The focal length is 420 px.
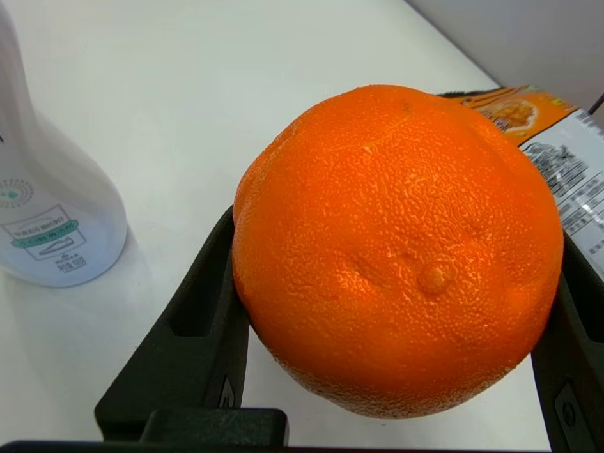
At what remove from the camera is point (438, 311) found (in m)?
0.071

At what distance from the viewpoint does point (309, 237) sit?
77 millimetres

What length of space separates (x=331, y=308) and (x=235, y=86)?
0.788 feet

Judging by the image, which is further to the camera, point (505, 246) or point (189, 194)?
point (189, 194)

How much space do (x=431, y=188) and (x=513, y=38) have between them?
1.010 ft

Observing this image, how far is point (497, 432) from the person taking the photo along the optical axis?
205mm

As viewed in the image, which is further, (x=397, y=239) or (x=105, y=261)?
(x=105, y=261)

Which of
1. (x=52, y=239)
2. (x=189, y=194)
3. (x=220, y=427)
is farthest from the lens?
(x=189, y=194)

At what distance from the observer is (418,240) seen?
7.2 centimetres

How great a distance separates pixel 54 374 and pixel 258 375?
0.095 m

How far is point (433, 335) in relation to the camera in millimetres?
71

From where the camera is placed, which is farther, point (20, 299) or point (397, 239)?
point (20, 299)

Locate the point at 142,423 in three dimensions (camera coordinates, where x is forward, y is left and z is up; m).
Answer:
(0.066, 0.026, -0.033)

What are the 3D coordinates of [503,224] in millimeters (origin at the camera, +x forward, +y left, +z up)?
(75, -37, 0)

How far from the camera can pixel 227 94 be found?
278 millimetres

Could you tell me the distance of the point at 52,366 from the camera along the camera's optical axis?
184 millimetres

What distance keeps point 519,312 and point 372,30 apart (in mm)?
313

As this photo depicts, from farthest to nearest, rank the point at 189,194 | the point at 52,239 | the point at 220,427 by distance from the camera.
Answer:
the point at 189,194, the point at 52,239, the point at 220,427

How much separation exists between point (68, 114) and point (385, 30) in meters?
0.247

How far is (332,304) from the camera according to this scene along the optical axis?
0.245 ft

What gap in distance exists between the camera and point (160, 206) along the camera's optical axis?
23.5 cm

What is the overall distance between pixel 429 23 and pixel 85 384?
0.368 metres

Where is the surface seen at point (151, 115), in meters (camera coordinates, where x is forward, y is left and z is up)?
(0.260, 0.095, 0.070)
